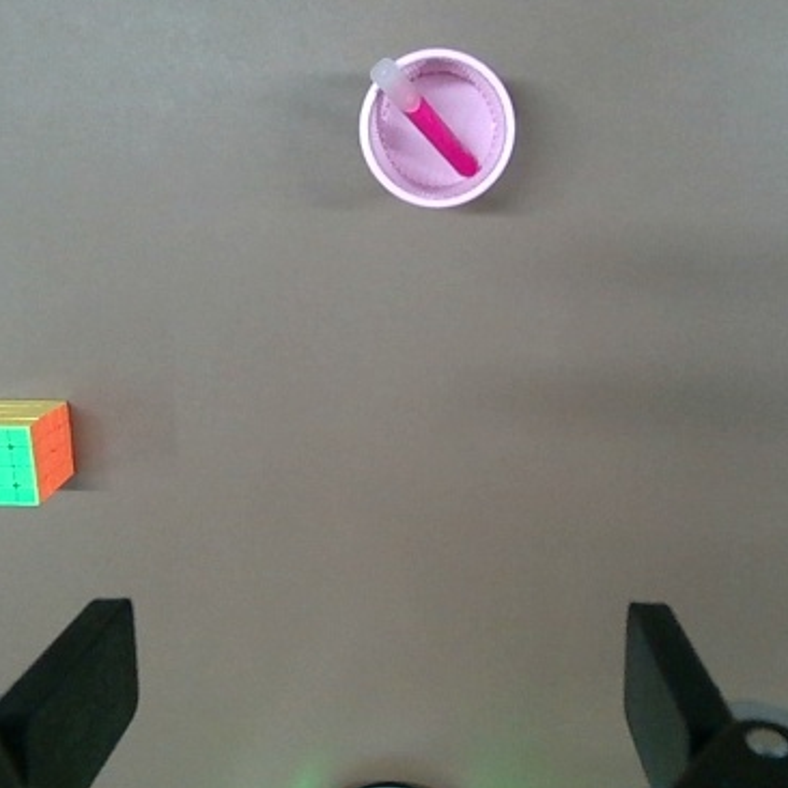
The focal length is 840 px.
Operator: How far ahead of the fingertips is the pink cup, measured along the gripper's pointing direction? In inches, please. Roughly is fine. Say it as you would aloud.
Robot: sixteen inches
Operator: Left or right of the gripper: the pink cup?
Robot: right
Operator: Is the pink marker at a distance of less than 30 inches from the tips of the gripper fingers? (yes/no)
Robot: yes
